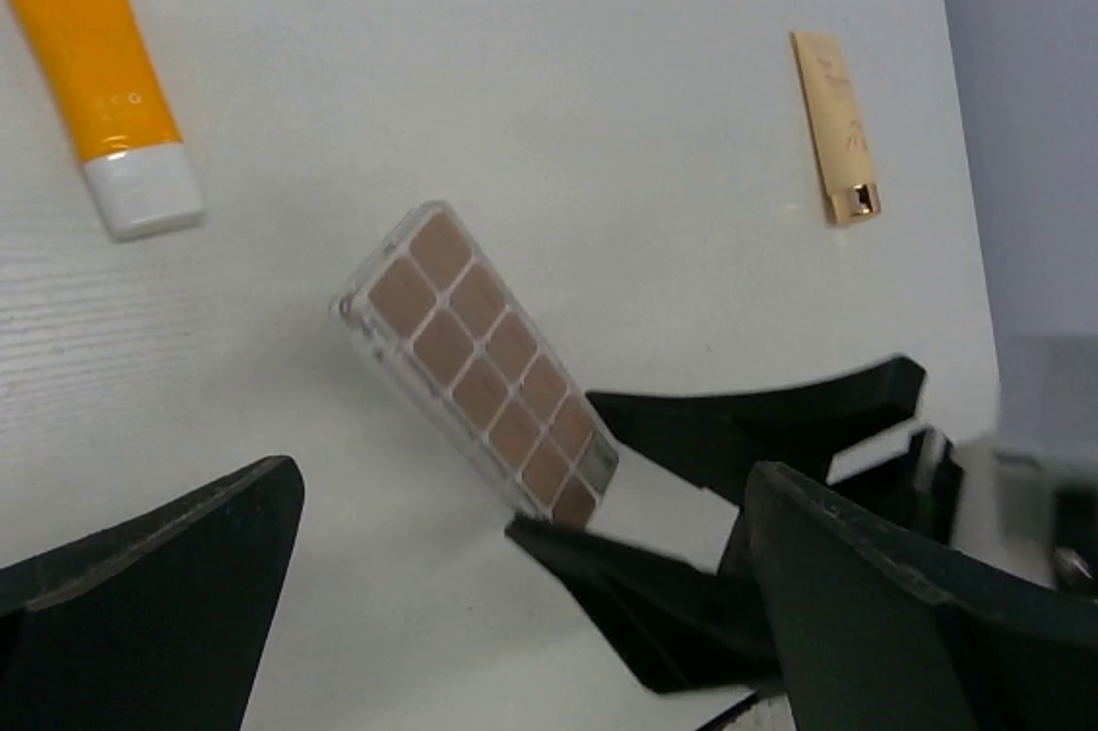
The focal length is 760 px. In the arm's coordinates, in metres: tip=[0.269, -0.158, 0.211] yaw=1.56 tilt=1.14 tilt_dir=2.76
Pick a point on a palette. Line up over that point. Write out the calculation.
Palette: at (478, 365)
Where the gripper would land: (236, 474)
Offset right in the picture ≈ 0.025 m
Offset up in the picture ≈ 0.030 m
Picture right, in the arm's axes = (cos(yaw), sin(yaw)) = (cos(1.56), sin(1.56)) = (0.011, 1.000)
Picture up, in the arm's axes = (-sin(yaw), cos(yaw)) = (-1.000, 0.011)
Move = offset right × picture right + offset up × picture up = 0.025 × (0.011, 1.000) + 0.030 × (-1.000, 0.011) = (-0.030, 0.025) m
Goal = tip + move = (0.269, -0.158) + (-0.030, 0.025) = (0.239, -0.133) m
Distance to move = √((-0.030)² + 0.025²) = 0.039 m
Lined up before moving (within 0.02 m)? 0.039 ≥ 0.02, so no
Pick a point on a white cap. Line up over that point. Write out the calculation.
White cap: at (144, 192)
Where the gripper would land: (236, 474)
Offset right in the picture ≈ -0.044 m
Offset up in the picture ≈ 0.100 m
Picture right, in the arm's axes = (cos(yaw), sin(yaw)) = (cos(1.56), sin(1.56)) = (0.011, 1.000)
Picture up, in the arm's axes = (-sin(yaw), cos(yaw)) = (-1.000, 0.011)
Move = offset right × picture right + offset up × picture up = -0.044 × (0.011, 1.000) + 0.100 × (-1.000, 0.011) = (-0.100, -0.043) m
Goal = tip + move = (0.269, -0.158) + (-0.100, -0.043) = (0.169, -0.201) m
Distance to move = √((-0.100)² + (-0.043)²) = 0.109 m
Lined up before moving (within 0.02 m)? 0.109 ≥ 0.02, so no
